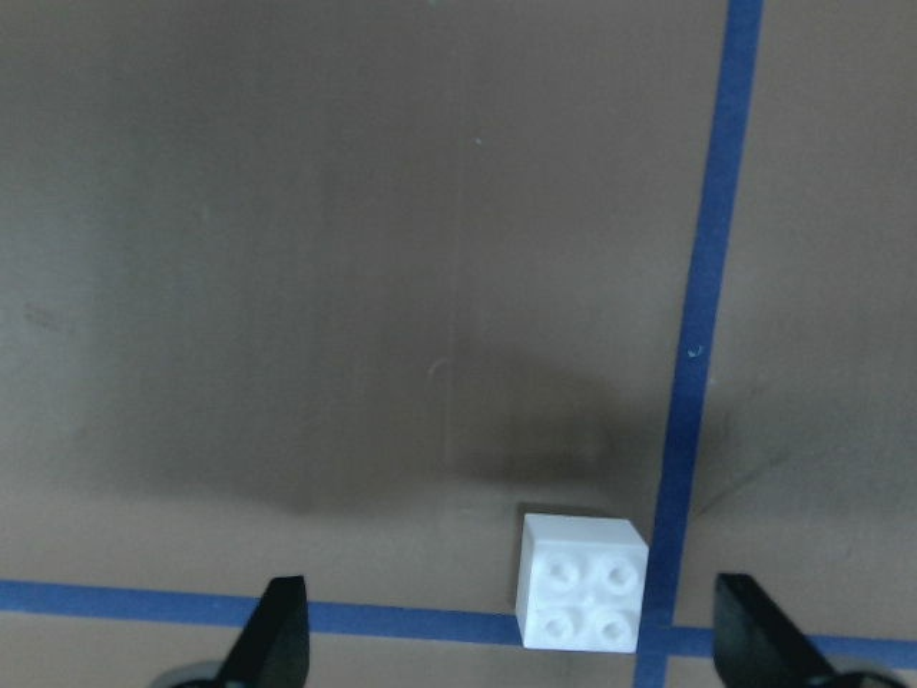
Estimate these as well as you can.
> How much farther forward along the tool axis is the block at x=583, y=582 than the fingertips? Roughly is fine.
20 millimeters.
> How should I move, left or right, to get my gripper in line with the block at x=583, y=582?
Right.
